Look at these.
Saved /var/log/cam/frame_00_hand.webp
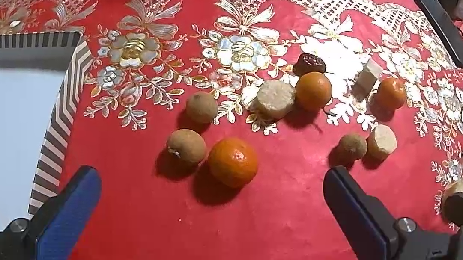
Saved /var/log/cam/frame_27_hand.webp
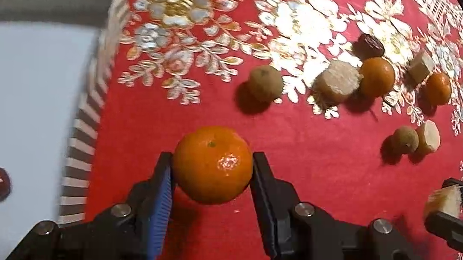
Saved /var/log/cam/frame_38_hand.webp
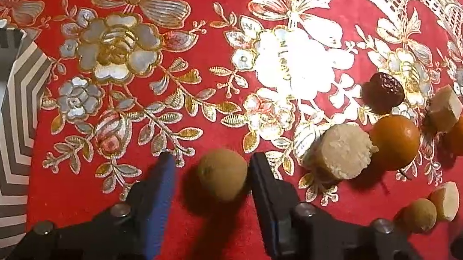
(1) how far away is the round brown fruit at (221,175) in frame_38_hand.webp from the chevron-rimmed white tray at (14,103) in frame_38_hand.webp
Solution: Somewhere around 104 millimeters.
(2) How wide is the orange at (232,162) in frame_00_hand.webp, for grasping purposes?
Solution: It measures about 35 millimeters.
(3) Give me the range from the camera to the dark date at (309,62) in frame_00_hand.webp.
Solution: That's 237 millimeters.
